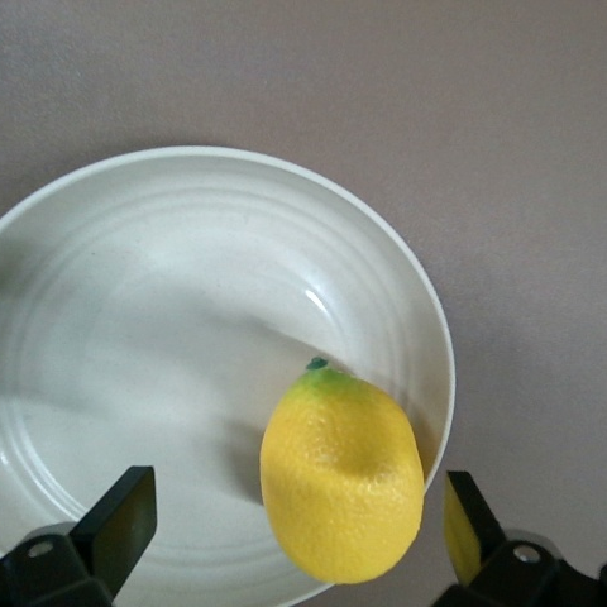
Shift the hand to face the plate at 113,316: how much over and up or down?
Needs 7.4 cm left and 5.7 cm up to point at the plate at 113,316.

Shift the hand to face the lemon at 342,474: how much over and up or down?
Needs 1.4 cm right and 0.7 cm up to point at the lemon at 342,474.

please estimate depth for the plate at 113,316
Somewhere near 18.8 cm.

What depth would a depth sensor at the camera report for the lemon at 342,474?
Maybe 16.4 cm.

